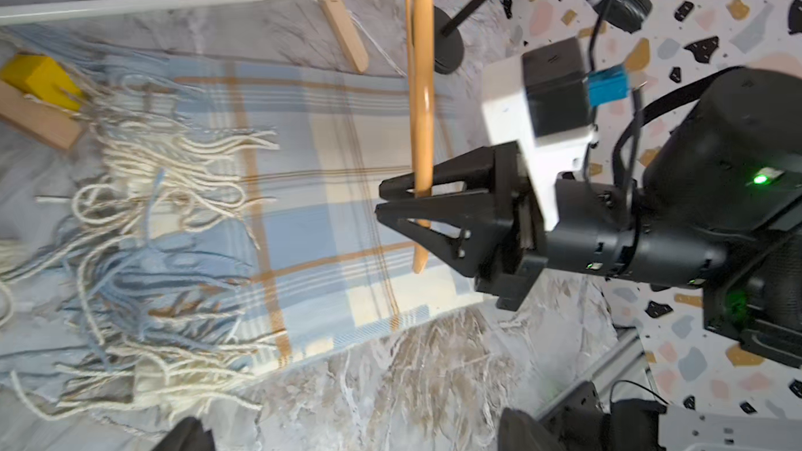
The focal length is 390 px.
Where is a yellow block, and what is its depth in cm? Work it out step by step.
Pixel: (38, 79)
Endpoints: (35, 98), (53, 58)
Apparent size = √((53 − 35)² + (98 − 58)²) = 44 px
Physical size ≈ 3.4 cm
Depth = focal length × physical size / apparent size = 390 × 3.4 / 44 = 30.1 cm
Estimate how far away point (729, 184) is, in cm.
17.8
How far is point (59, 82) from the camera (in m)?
0.32
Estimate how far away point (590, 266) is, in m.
0.23
